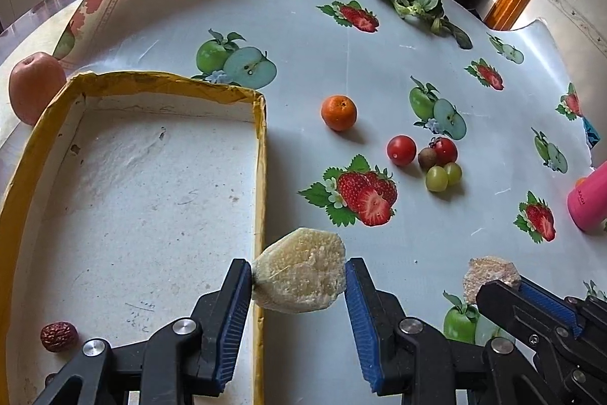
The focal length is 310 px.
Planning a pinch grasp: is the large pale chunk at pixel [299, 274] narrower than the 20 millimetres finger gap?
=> No.
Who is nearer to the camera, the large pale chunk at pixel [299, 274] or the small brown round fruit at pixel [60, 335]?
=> large pale chunk
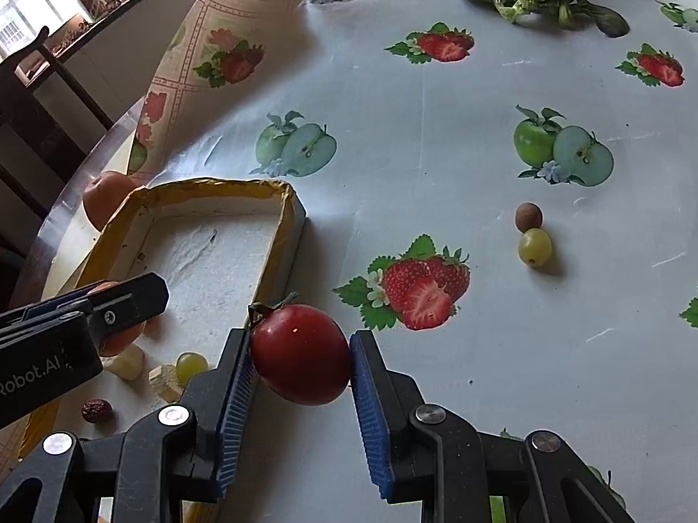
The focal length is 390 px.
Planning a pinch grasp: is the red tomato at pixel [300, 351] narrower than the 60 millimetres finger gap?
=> Yes.
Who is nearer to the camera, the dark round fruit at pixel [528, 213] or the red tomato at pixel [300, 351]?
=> red tomato
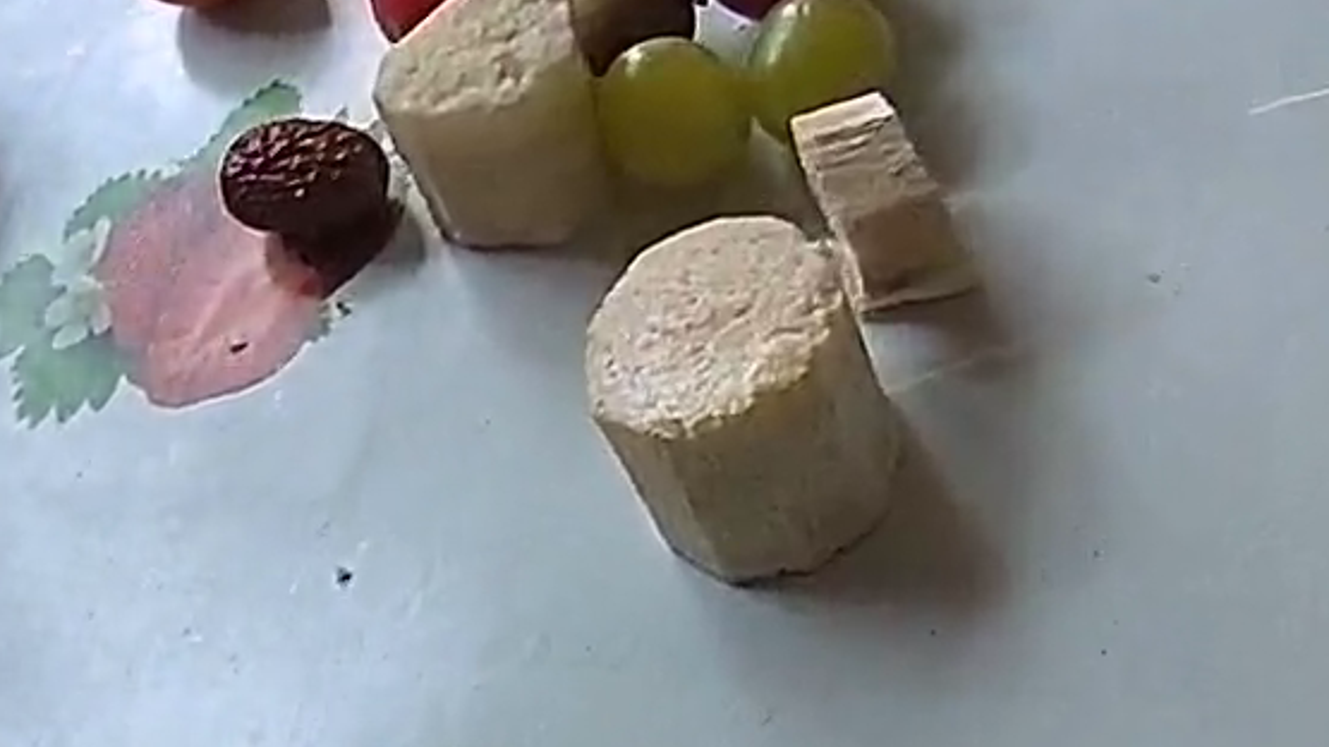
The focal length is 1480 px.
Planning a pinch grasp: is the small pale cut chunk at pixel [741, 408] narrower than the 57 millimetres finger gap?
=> Yes.
